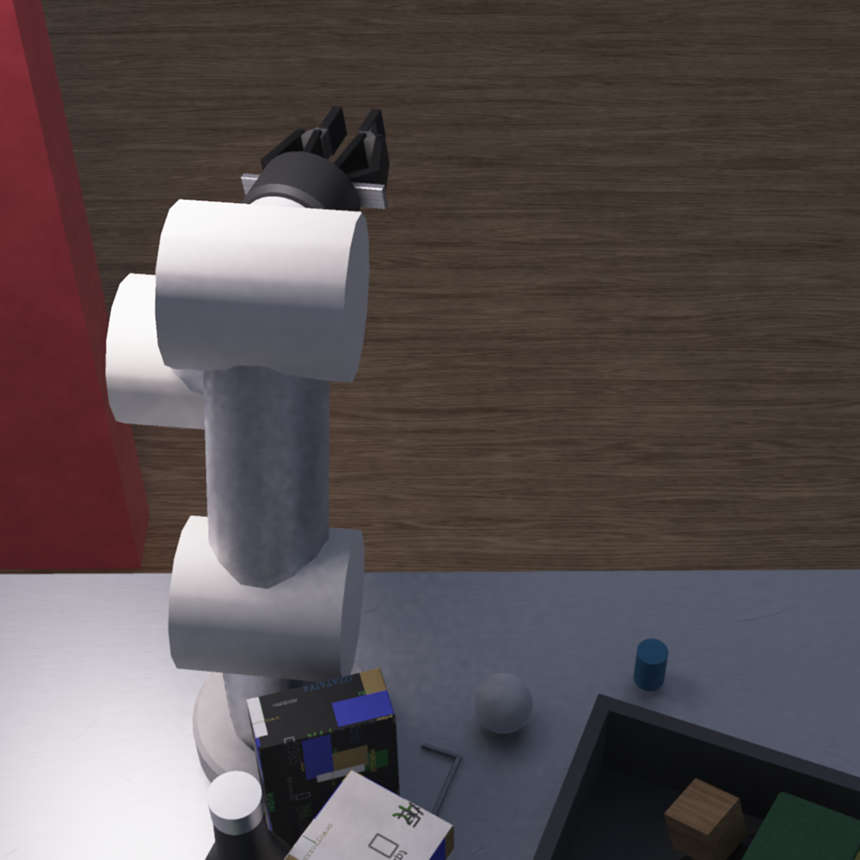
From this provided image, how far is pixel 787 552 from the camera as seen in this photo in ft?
7.909

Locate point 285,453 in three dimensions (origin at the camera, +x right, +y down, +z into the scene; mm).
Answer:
(-87, 14, 1012)

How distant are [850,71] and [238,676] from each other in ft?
7.942

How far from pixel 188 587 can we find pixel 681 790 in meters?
0.382

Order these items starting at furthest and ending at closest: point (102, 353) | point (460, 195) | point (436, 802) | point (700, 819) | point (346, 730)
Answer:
point (460, 195) → point (102, 353) → point (436, 802) → point (700, 819) → point (346, 730)

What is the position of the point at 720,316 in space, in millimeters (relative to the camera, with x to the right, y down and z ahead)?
(471, -183, 2740)

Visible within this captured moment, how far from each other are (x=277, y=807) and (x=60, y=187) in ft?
3.453

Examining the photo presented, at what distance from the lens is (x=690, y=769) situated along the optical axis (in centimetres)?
115.7

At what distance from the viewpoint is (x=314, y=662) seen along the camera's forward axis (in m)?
1.059

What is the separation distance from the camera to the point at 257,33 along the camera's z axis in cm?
329.7

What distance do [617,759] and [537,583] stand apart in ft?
0.579

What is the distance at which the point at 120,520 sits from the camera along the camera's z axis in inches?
91.44

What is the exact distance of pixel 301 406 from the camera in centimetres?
100.4

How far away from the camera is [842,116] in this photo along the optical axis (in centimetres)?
309.3

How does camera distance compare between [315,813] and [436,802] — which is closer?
[315,813]

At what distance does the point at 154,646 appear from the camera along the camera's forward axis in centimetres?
127.6

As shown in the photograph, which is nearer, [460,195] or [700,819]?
[700,819]

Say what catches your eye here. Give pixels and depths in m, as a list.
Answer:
- hex key (450, 776): 1.192 m
- cube (705, 822): 1.081 m
